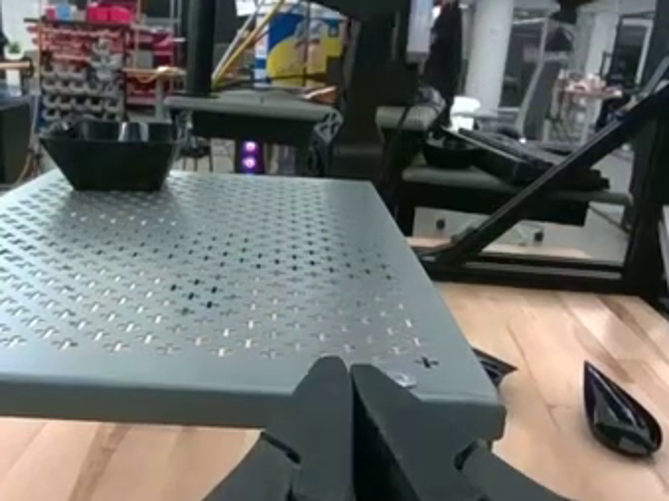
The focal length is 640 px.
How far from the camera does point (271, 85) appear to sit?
4.376 feet

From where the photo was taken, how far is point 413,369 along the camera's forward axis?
189 mm

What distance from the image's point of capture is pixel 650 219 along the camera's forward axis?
2.448ft

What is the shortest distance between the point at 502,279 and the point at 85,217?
0.546m

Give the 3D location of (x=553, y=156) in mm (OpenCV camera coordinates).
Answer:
(358, -153, 1077)

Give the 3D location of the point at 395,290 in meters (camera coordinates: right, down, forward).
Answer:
(0.023, 0.016, 0.251)

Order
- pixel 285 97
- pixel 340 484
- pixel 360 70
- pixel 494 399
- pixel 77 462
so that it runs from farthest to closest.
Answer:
pixel 285 97 → pixel 360 70 → pixel 77 462 → pixel 494 399 → pixel 340 484

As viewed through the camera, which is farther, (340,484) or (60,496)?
(60,496)

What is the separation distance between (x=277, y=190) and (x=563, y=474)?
0.266 meters

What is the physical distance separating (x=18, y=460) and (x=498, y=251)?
0.602 meters

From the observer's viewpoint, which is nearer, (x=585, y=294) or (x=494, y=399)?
(x=494, y=399)

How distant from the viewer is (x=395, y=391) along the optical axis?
9.2 centimetres

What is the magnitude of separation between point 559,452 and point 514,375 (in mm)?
110

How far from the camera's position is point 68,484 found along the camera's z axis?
347 mm

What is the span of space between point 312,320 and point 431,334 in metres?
0.040

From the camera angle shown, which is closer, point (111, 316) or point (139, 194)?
point (111, 316)

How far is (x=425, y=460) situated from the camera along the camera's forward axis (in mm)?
71

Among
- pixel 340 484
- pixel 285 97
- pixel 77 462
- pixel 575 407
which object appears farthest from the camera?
pixel 285 97

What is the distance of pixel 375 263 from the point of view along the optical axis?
0.925ft

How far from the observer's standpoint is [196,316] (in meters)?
0.215

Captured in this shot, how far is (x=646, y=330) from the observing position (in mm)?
665

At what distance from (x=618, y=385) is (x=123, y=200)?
405 mm

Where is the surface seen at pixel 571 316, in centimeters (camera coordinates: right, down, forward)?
(24.7, 7.0, 68.1)
